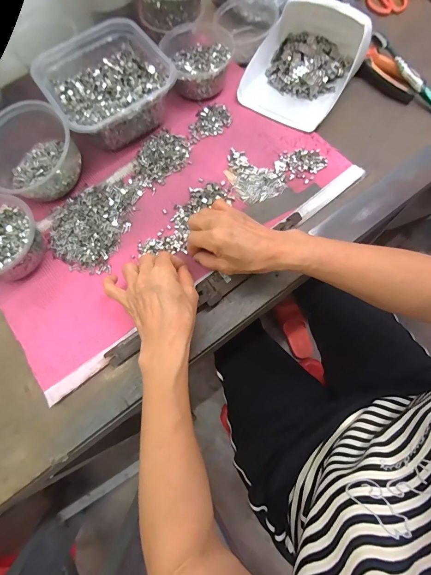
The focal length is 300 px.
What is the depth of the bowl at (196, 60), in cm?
48.7
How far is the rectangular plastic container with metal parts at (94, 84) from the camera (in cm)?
45.6
